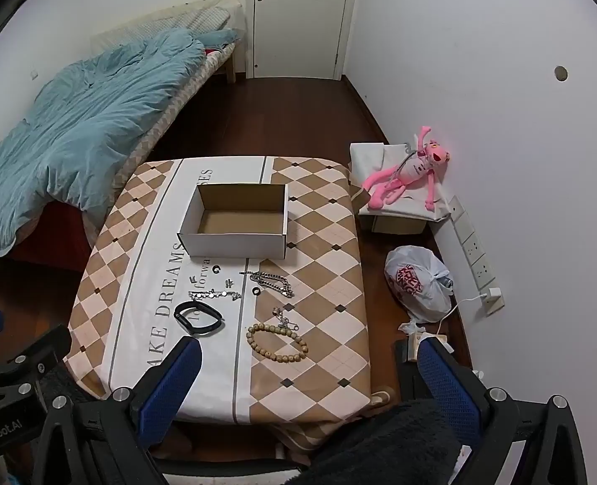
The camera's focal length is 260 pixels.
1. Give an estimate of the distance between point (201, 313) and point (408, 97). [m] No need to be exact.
1.31
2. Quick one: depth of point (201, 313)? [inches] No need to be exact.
15
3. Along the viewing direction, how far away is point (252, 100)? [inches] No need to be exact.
72
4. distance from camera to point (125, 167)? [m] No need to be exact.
0.62
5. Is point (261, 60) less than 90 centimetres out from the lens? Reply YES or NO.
NO
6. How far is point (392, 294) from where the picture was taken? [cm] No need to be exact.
90
